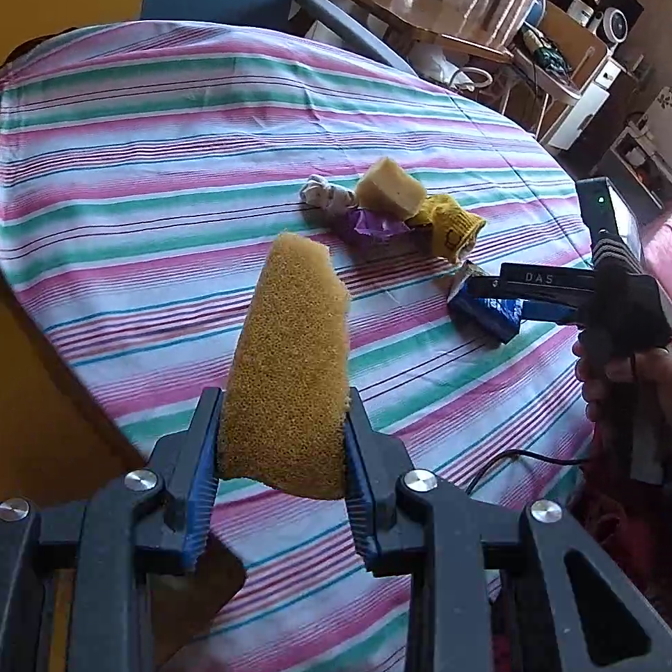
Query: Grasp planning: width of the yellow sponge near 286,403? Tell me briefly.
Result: Close to 3.0 cm.
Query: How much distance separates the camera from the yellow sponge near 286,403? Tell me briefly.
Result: Roughly 10.3 cm from the viewpoint.
